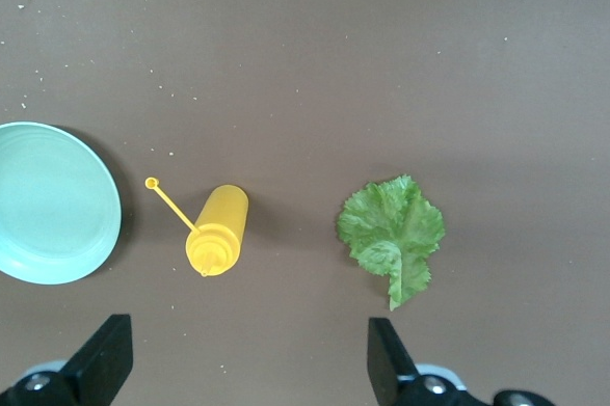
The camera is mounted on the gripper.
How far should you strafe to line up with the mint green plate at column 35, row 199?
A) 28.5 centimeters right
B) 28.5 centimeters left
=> B
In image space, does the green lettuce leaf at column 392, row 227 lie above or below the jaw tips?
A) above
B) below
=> A
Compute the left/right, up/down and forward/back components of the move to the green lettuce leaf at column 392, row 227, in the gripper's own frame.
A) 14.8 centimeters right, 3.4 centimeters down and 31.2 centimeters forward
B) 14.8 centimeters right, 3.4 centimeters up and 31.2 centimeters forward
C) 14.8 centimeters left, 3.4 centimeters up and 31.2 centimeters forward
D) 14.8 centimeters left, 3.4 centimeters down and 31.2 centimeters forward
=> A
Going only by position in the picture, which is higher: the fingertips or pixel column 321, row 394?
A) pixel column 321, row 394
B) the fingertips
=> B
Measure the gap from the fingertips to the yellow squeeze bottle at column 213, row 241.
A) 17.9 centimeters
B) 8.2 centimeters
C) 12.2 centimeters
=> A
